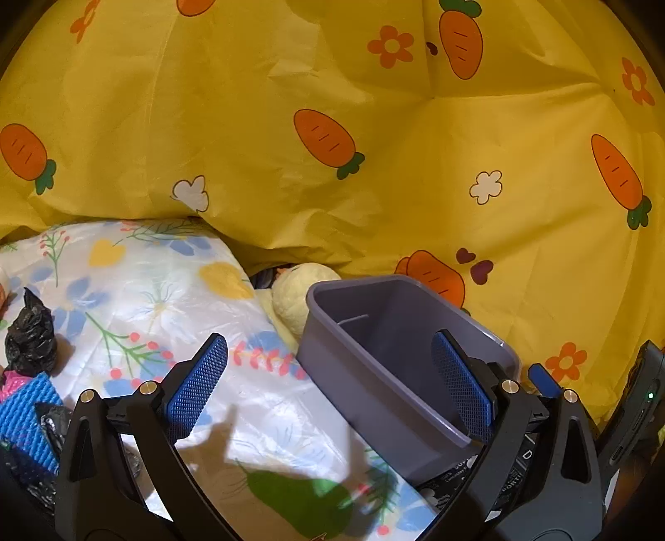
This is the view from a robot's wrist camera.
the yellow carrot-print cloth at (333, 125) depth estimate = 15.8 inches
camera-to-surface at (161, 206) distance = 11.8 inches
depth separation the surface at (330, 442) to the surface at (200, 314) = 2.6 inches
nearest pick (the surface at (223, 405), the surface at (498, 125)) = the surface at (223, 405)
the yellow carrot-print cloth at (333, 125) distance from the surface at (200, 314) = 14.6 inches
